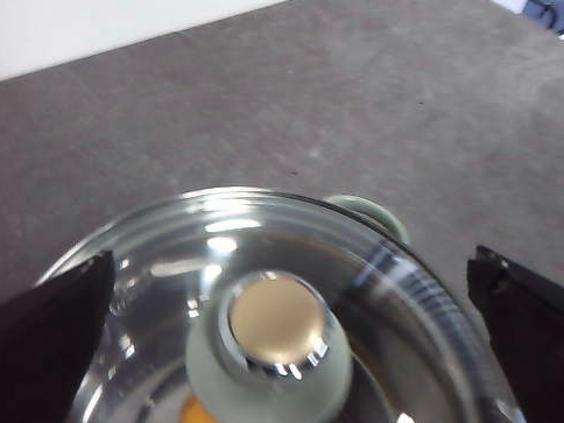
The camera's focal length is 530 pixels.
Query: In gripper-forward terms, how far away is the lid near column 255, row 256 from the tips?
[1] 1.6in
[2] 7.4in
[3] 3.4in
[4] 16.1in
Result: [2]
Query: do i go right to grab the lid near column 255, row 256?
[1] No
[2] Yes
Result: [1]
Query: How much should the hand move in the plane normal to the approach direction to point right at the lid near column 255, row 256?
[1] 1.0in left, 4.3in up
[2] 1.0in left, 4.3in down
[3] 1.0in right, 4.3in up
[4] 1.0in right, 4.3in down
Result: [2]
